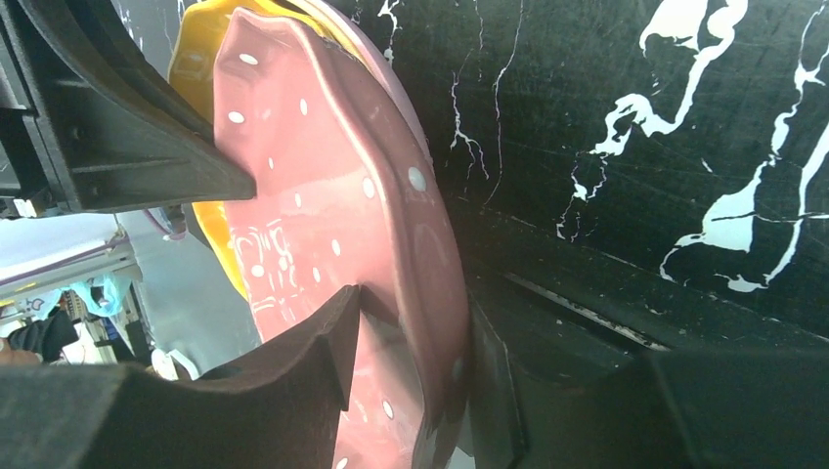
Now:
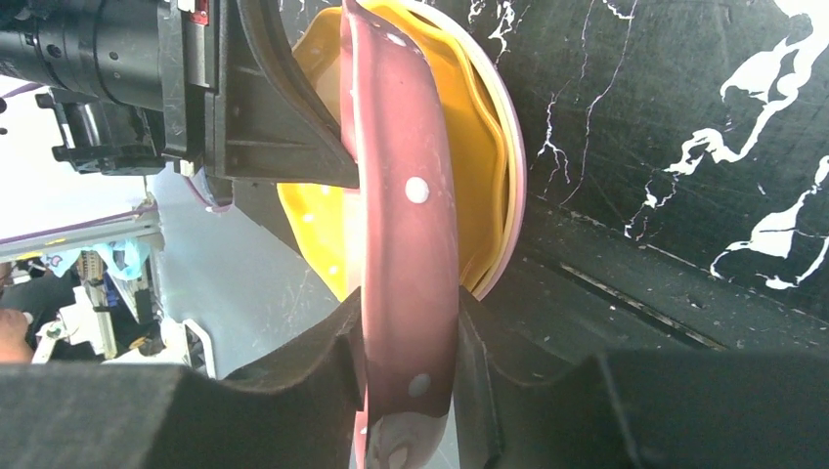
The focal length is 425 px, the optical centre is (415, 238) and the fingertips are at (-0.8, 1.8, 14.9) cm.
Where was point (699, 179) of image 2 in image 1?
[631, 159]
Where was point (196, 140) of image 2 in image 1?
[32, 173]
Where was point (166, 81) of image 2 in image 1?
out of view
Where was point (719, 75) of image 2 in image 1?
[634, 23]
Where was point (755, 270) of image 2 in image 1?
[712, 269]
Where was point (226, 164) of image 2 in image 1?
[80, 196]
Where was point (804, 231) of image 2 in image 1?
[766, 215]
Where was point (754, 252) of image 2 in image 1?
[709, 247]
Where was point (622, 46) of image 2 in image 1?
[518, 2]
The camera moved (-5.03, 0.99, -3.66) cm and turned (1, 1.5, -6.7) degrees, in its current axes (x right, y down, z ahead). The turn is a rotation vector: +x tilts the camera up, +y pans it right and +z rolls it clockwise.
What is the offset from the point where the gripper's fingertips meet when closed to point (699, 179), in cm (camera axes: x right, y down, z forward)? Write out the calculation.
In image 1: (631, 159)
Lens distortion: small
Without the rotation = (631, 159) rotated by (-1, -1.5, 6.7) degrees = (624, 192)
Parallax in x = 624 − 699 = -75 px
Pixels from centre = 624 − 415 = 209 px
Depth = (focal length × move right − pixels from centre × move ahead) / parallax = (425 × (-5.03) − 209 × (-3.66)) / (-75) = (-2137.75 − (-764.94)) / (-75) = -1372.81 / (-75) = 18.3 cm
Right of the camera ≈ 12.4 cm
Down from the camera ≈ -2.6 cm
Offset = (right, down, depth) − fingertips = (12.4, -2.6, 18.3) − (-0.8, 1.8, 14.9) = (13.2, -4.4, 3.4) cm
Is that point where the fingertips would close? no
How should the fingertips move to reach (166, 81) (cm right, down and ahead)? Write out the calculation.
In image 1: out of view, so can't triangulate
Depth by eye ≈ 19.5 cm
Right of the camera = (x − centre x) × depth / focal length = (166 − 415) × 19.5 / 425 = -11.4 cm
Down from the camera = (y − centre y) × depth / focal length = (81 − 238) × 19.5 / 425 = -7.2 cm
Offset = (right, down, depth) − fingertips = (-11.4, -7.2, 19.5) − (-0.8, 1.8, 14.9) = (-10.6, -9.0, 4.6) cm
Is that point where the fingertips would close? no
